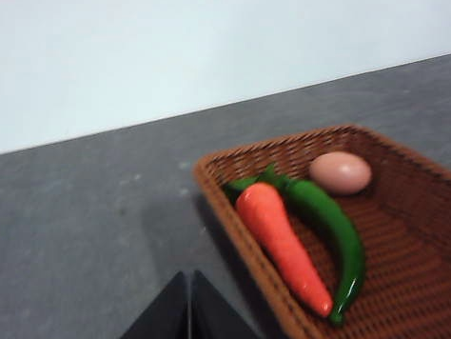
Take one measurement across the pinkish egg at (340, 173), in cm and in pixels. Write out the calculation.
Real size ≈ 4.4 cm
Edge pixels: (340, 151), (340, 194)
Size in the image = 194 - 151 = 43 px
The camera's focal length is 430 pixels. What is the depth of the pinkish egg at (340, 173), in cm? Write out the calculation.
Depth = focal length × real size / size in the image = 430 × 4.4 / 43 = 44.0 cm
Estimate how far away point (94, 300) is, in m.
0.376
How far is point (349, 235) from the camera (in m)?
0.343
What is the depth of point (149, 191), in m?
0.537
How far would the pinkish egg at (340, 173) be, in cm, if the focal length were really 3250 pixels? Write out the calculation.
Depth = focal length × real size / size in the image = 3250 × 4.4 / 43 = 332.6 cm
